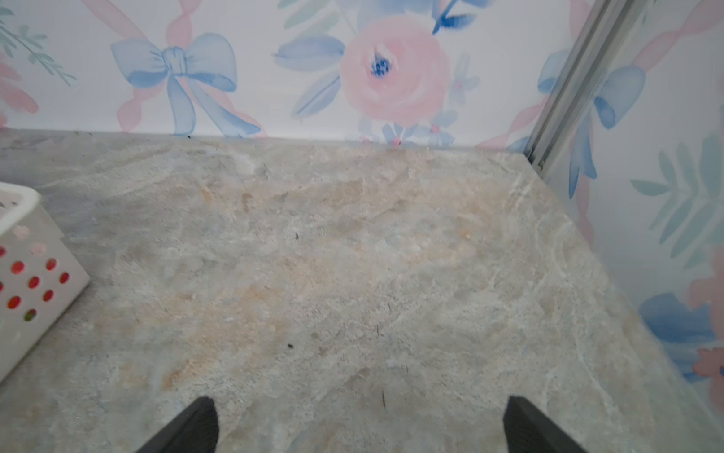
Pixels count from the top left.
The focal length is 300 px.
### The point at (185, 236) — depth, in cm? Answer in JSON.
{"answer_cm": 29.4}

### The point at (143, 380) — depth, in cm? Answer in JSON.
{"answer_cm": 20.4}

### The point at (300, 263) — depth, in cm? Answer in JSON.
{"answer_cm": 28.2}

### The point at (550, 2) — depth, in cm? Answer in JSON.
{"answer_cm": 36.7}

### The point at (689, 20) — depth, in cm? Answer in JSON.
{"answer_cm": 28.1}

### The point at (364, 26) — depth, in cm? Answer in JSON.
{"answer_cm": 37.8}

